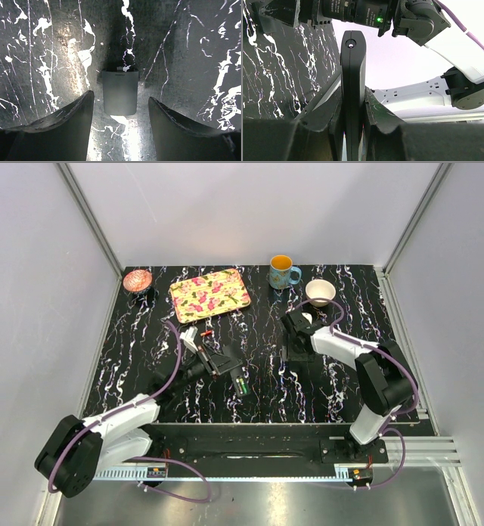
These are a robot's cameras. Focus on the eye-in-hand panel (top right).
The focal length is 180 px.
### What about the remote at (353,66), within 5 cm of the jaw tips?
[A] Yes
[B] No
B

